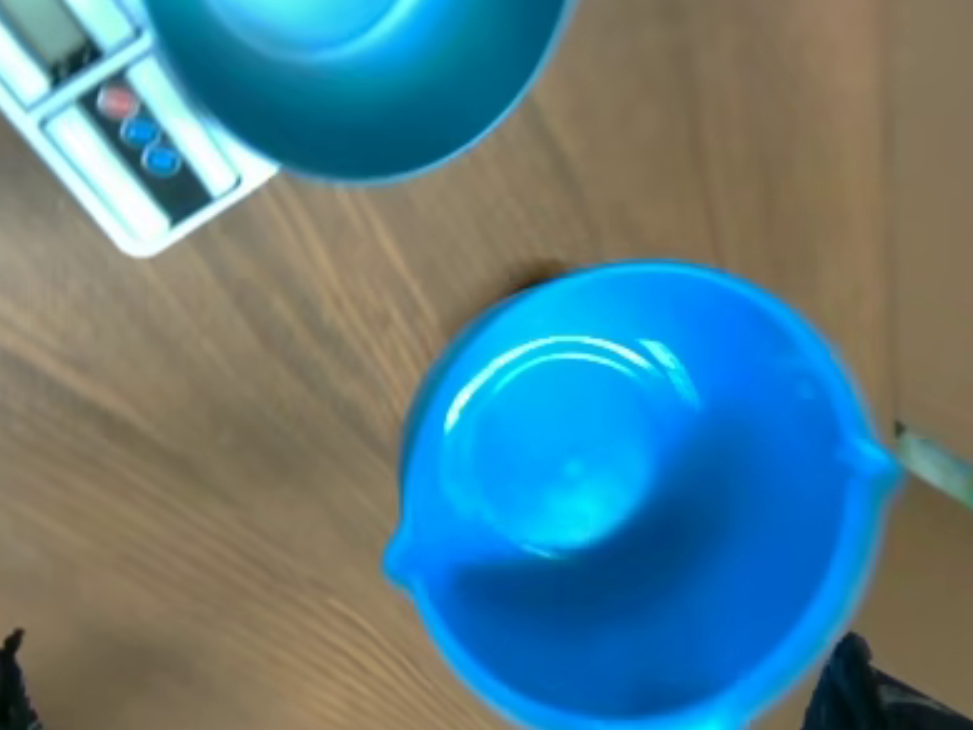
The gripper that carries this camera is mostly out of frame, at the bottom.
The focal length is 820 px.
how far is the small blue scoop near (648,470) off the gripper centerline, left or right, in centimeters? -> Right: 4.7 cm.
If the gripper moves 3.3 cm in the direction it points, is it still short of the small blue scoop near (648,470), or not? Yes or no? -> Yes.
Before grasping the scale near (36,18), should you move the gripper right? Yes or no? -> No.
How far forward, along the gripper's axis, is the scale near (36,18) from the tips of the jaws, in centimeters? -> 26.4 cm.
